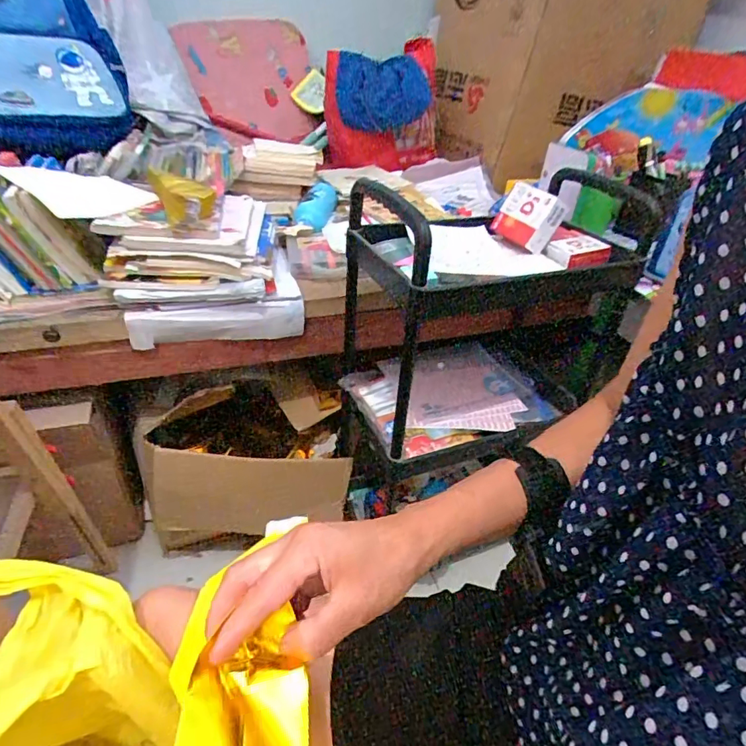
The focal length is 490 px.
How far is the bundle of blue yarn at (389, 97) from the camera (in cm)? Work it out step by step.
Opposite edges: (335, 92), (432, 92)
True size ~ 24.4 cm
Apparent size = 432 - 335 = 97 px
Distance = focal length * true size / apparent size = 490 * 24.4 / 97 = 123.3 cm
